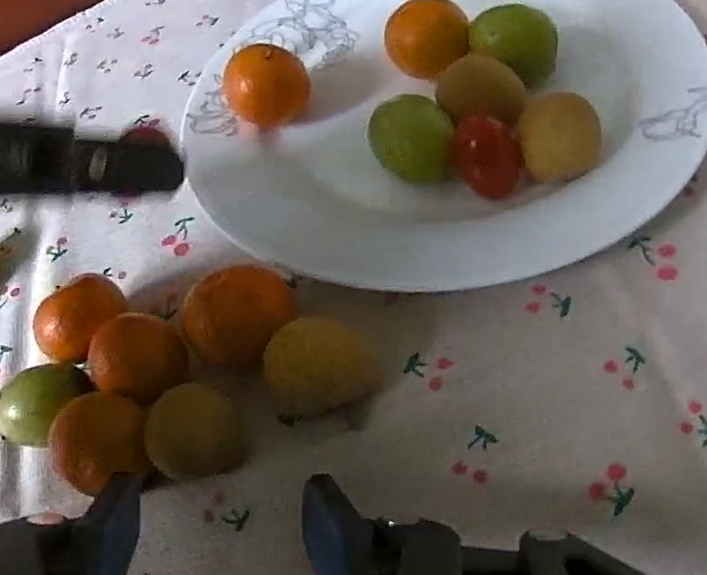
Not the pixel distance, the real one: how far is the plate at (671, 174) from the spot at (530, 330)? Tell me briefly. Around 6.6 centimeters.
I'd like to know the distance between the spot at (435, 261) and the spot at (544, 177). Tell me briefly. About 4.5 centimeters apart.
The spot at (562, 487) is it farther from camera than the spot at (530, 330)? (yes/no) No
